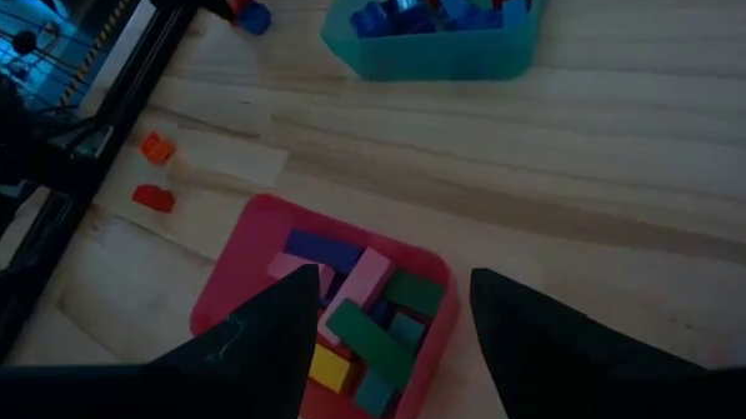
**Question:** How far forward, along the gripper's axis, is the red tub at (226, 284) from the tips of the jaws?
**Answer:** About 198 mm.

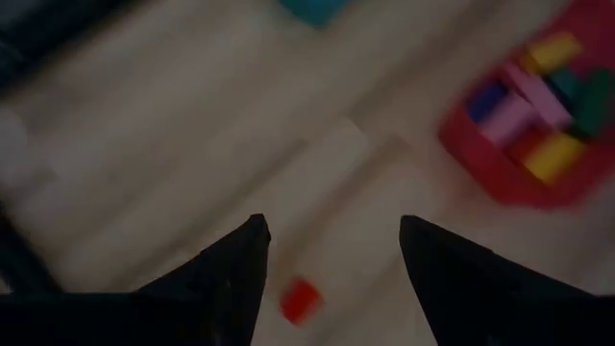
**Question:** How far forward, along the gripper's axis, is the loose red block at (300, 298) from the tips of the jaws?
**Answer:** About 123 mm.

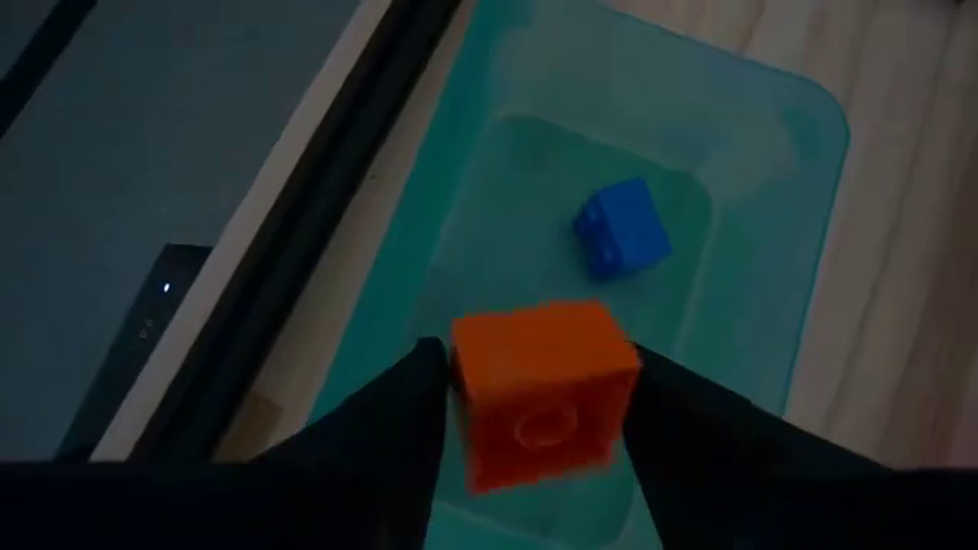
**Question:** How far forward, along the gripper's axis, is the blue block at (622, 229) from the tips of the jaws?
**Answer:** About 78 mm.

